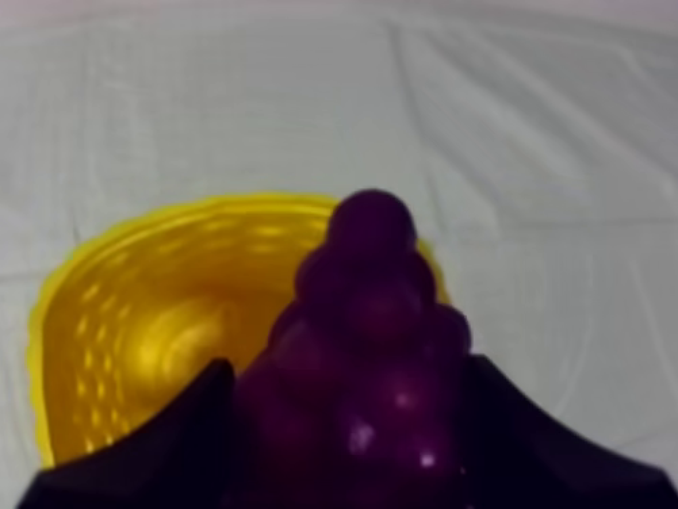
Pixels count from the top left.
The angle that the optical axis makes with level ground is 72 deg.
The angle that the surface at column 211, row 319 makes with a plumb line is 78 deg.
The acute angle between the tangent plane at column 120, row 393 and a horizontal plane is 72 deg.
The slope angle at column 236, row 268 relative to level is 67 deg.
